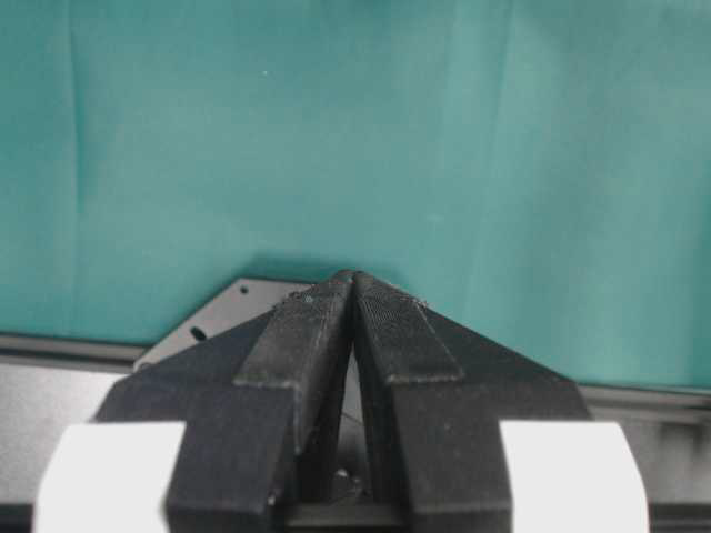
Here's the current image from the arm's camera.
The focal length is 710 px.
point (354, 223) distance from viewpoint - 0.42 meters
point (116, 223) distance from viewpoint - 0.41 meters
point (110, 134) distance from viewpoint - 0.40 meters
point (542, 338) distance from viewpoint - 0.44 meters
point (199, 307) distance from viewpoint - 0.42 meters
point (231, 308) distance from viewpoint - 0.41 meters
